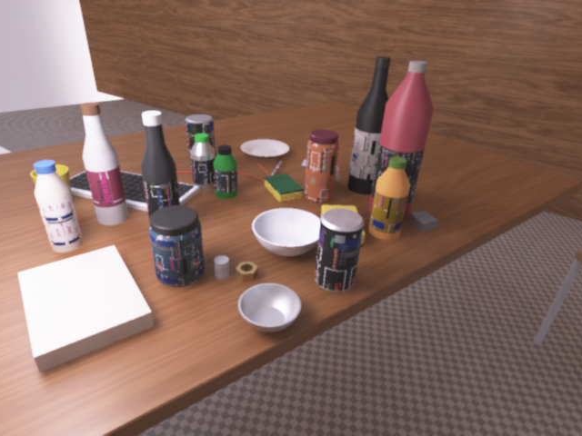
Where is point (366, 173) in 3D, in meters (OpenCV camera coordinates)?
(0.175, -0.102, 0.912)

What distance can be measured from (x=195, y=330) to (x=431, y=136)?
43.10 inches

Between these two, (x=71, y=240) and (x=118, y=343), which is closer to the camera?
(x=118, y=343)

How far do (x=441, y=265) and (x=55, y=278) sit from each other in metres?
0.660

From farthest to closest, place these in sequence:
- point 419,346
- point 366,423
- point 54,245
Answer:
point 419,346 → point 366,423 → point 54,245

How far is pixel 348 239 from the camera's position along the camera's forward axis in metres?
0.575

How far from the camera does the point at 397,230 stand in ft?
2.522

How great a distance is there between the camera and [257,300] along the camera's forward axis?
58.7 cm

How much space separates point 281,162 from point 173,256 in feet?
1.807

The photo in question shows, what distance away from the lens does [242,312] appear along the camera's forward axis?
0.538 metres

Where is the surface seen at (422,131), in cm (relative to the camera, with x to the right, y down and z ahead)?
(24.5, -16.2, 74.0)

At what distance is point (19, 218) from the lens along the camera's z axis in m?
0.774

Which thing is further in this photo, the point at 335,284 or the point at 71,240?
the point at 71,240

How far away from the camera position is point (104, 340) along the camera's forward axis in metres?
0.507

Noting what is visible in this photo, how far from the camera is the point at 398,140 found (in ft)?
2.453

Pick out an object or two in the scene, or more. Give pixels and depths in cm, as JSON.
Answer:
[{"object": "nut", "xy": [246, 272], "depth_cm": 63.6}, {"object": "bottle", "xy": [369, 131], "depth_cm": 86.3}, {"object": "block", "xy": [422, 221], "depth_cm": 79.8}]

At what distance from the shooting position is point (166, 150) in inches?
26.64

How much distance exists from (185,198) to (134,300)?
34.4 centimetres
